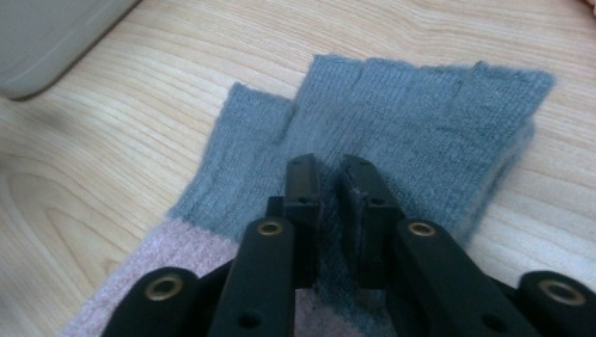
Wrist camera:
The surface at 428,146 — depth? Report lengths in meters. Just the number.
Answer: 0.098
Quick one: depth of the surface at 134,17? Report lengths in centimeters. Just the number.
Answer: 20.9
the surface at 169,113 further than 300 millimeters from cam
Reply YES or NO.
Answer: NO.
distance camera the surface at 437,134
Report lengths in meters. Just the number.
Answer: 0.099
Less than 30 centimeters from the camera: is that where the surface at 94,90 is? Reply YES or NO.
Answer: YES.
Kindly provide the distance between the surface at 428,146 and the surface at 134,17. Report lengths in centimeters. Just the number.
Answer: 21.4
